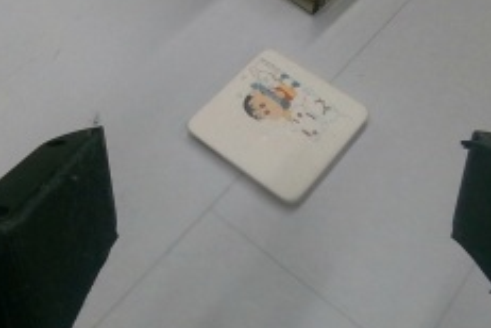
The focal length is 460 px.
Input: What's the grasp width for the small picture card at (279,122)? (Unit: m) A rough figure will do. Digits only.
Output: 0.06
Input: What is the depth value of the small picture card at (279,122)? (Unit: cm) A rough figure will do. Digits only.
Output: 19
